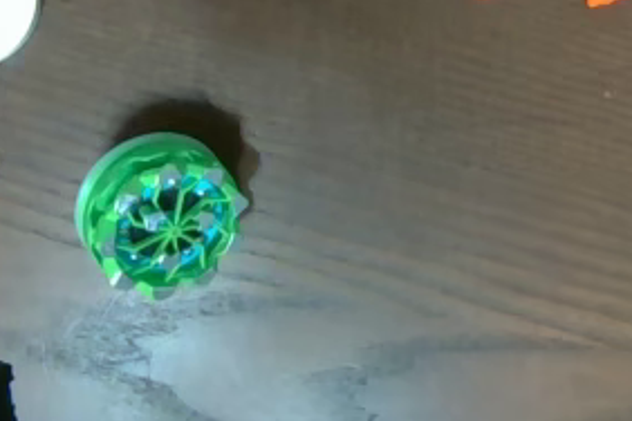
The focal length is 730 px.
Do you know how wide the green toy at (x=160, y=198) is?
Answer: It measures about 4.8 cm.
